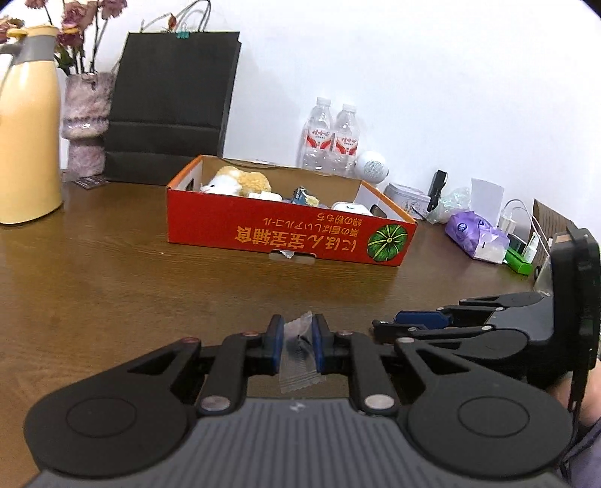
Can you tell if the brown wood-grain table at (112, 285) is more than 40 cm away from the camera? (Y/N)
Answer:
N
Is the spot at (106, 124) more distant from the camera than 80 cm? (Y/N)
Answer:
N
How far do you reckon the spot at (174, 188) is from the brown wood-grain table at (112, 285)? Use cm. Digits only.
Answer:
13
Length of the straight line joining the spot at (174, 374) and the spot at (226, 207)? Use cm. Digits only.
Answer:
26
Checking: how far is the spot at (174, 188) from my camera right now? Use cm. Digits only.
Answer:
30
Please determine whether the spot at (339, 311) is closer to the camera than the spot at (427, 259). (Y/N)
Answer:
Y
